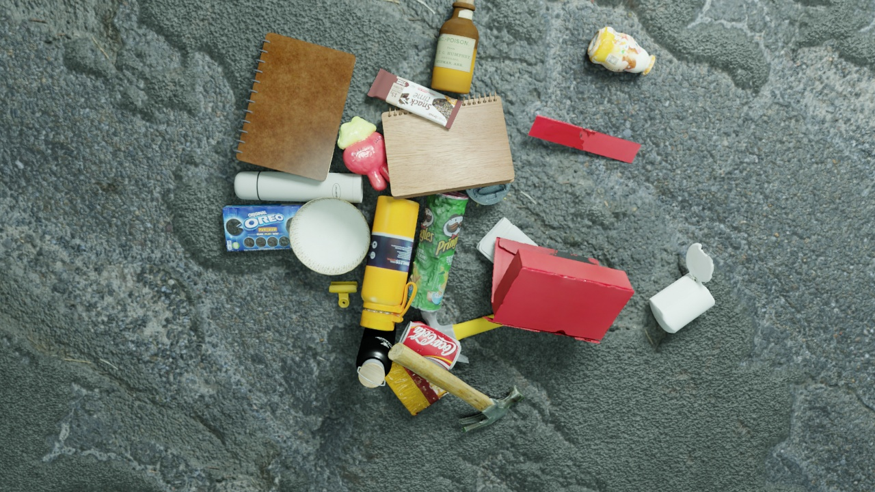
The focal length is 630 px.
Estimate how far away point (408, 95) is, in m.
1.081
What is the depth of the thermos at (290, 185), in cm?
112.2
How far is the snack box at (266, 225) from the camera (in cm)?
115.1
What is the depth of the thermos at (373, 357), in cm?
110.3
